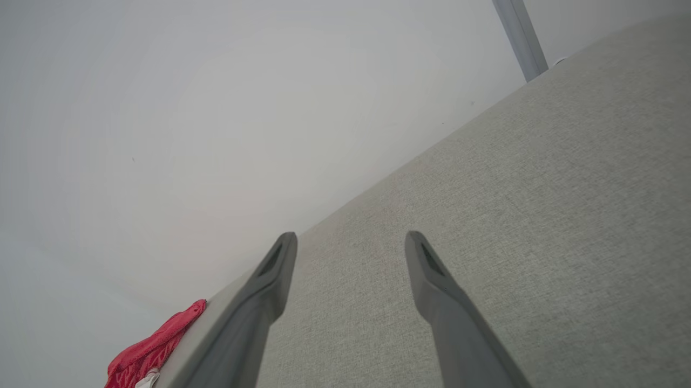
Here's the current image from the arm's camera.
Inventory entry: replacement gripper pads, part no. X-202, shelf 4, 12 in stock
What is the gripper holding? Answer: Nothing
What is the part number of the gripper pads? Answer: X-202
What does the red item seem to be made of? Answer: Fabric
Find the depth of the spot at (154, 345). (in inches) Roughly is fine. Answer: 21 inches
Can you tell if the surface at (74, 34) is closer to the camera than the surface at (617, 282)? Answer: No
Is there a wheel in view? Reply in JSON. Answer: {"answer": "no"}
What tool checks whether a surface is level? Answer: A spirit level
